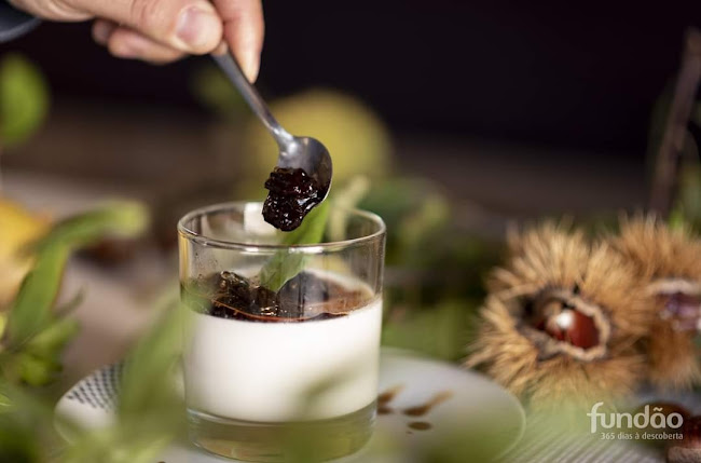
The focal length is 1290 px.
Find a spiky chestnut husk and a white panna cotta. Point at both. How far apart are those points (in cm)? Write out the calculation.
Spiky chestnut husk: pixel (539, 305), depth ≈ 52.0 cm
White panna cotta: pixel (283, 366), depth ≈ 46.2 cm
Offset across the image ≈ 10.2 cm
Depth offset = 52.0 - 46.2 = 5.8 cm
Distance = √(offset across the image² + depth offset²) = √(10.2² + 5.8²) = 11.7 cm
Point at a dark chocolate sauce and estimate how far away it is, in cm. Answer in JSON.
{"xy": [269, 302], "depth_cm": 45.9}
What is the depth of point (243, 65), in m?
0.539
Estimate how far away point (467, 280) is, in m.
0.621
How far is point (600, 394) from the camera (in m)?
0.507
